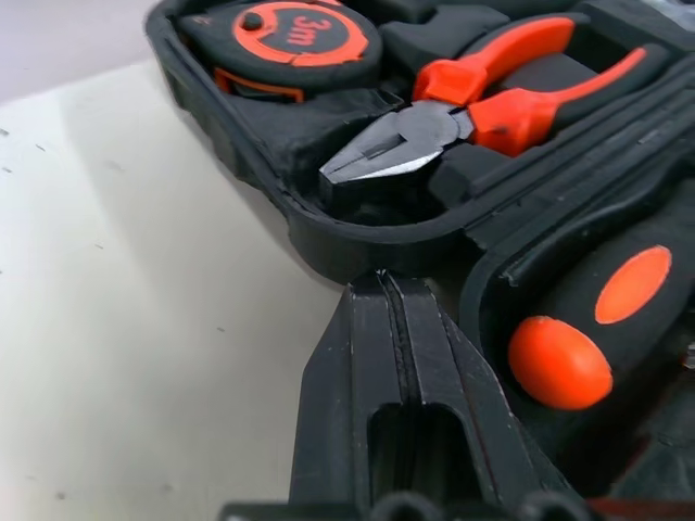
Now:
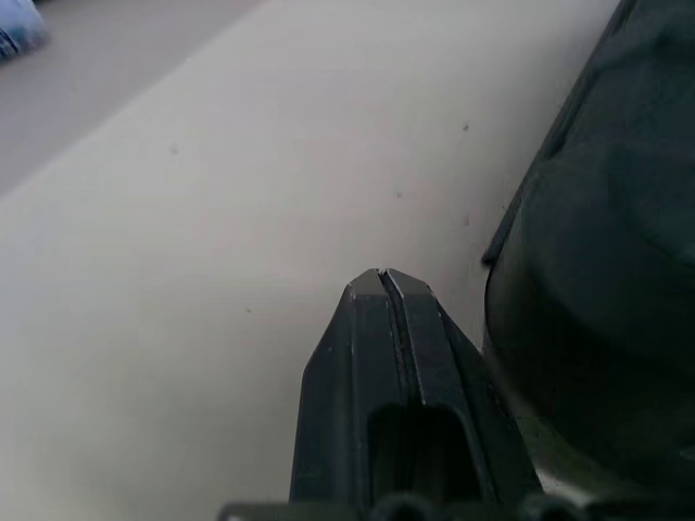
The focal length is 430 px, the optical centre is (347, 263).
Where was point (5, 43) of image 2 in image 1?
out of view
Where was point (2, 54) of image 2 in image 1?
out of view
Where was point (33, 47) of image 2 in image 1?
out of view
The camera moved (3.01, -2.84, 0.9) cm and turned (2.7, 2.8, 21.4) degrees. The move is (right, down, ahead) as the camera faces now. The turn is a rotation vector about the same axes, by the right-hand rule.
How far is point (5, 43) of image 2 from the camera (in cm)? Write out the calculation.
Match in image 1: out of view, so can't triangulate
Estimated depth ≈ 24.6 cm
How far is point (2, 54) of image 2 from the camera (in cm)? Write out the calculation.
Match in image 1: out of view, so can't triangulate
Estimated depth ≈ 24.7 cm
